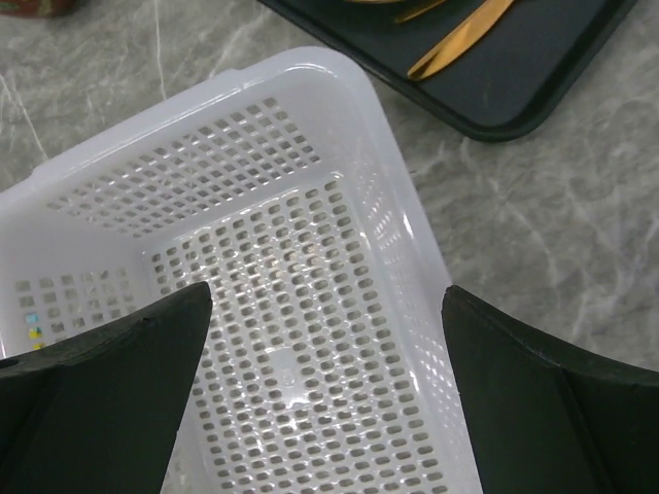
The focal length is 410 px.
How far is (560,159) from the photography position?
271mm

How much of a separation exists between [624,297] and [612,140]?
0.10 metres

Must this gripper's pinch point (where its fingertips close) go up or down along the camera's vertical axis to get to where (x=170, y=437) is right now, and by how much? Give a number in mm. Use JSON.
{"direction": "down", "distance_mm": 38}

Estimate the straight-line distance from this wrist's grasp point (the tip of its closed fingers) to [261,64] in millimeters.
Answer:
129

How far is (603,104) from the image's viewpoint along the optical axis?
26.7 centimetres

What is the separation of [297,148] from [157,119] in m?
0.09

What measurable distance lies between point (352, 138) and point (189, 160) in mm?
104

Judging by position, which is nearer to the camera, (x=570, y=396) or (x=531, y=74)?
(x=570, y=396)

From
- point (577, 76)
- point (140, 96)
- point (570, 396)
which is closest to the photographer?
point (570, 396)

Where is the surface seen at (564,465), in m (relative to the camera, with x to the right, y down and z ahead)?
(0.040, 0.039, 0.070)

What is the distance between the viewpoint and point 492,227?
27.8 cm

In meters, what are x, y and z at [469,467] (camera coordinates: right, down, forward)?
(0.089, 0.151, 0.272)

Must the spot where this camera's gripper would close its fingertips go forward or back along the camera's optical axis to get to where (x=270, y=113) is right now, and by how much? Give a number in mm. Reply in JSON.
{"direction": "forward", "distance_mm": 79}

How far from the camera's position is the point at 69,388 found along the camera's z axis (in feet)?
0.24

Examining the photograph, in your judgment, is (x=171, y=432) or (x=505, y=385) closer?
(x=505, y=385)

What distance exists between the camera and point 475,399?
0.11 meters

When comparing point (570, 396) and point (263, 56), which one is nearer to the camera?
point (570, 396)

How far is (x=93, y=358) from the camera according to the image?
82 millimetres

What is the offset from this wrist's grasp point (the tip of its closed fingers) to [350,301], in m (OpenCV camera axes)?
(0.015, 0.023, 0.149)

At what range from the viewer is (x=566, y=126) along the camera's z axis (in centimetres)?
27.1

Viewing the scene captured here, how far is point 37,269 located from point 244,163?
0.507ft

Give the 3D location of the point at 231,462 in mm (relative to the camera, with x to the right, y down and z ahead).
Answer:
(-84, 171, 316)

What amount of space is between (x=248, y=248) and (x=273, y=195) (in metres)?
0.05

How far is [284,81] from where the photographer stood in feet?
0.69

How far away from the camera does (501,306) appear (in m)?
0.28

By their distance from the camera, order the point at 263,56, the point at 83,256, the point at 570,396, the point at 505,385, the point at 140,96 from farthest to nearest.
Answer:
1. the point at 140,96
2. the point at 263,56
3. the point at 83,256
4. the point at 505,385
5. the point at 570,396

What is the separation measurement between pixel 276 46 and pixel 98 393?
30.0 centimetres
